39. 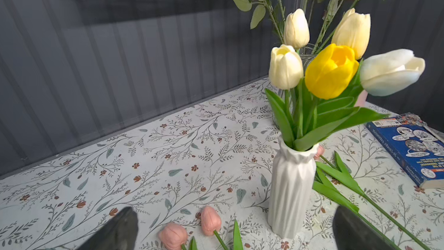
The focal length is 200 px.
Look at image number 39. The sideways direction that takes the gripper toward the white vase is right.
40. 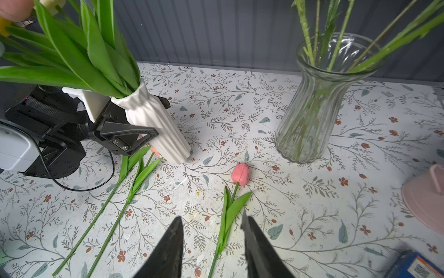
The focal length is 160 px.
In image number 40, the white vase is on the left.
